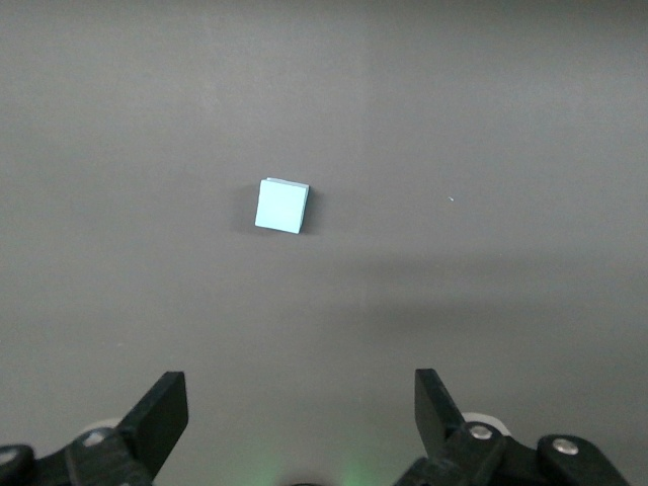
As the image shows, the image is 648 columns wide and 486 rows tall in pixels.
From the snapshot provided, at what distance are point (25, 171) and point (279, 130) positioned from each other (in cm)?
36.5

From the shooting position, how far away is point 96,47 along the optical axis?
0.52m

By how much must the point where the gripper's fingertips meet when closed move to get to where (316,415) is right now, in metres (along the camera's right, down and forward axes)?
(-0.007, 0.210, 0.469)

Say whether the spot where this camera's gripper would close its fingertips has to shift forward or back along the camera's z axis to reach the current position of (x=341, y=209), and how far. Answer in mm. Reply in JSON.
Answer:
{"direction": "forward", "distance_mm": 399}

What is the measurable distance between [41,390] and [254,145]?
20.48 inches

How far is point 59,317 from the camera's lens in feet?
1.96

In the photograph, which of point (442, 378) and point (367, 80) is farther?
point (442, 378)

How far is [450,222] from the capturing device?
22.34 inches

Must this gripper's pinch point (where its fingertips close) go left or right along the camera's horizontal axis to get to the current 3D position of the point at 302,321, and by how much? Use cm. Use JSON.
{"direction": "left", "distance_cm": 2.8}

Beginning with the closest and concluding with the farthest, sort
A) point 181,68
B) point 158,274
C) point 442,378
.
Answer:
1. point 181,68
2. point 158,274
3. point 442,378

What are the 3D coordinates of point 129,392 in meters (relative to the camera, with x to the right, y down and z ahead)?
(-0.317, 0.232, 0.624)

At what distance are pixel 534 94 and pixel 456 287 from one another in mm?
288

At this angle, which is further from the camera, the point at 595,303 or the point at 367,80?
the point at 595,303

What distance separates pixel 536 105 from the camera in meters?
0.53

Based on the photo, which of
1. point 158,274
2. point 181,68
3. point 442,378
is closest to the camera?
point 181,68

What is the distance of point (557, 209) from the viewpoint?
0.56m

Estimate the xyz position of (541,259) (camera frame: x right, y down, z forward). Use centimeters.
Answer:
(31.8, 1.8, 58.0)

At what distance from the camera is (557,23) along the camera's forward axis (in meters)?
0.51

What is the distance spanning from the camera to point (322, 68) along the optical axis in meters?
0.52

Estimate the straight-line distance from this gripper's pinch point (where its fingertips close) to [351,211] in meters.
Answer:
0.42

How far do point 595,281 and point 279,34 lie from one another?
0.58 meters

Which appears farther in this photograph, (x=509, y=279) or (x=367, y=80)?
(x=509, y=279)

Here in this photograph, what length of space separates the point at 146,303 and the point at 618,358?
0.74 metres

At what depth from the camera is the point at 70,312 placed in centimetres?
59.4

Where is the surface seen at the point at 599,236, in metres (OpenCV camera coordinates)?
(0.402, -0.016, 0.573)

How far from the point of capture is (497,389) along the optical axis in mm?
625

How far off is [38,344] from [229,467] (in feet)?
1.19
